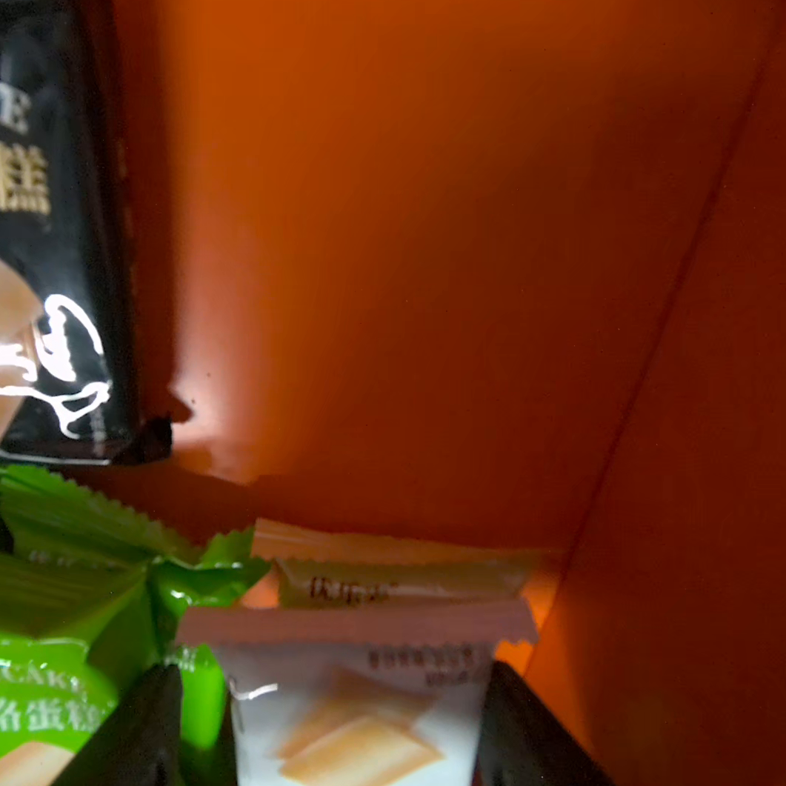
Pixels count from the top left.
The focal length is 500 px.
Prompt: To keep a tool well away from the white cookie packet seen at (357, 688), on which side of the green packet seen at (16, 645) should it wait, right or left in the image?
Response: Left.

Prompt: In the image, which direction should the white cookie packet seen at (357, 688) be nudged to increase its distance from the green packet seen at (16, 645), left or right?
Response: Right.

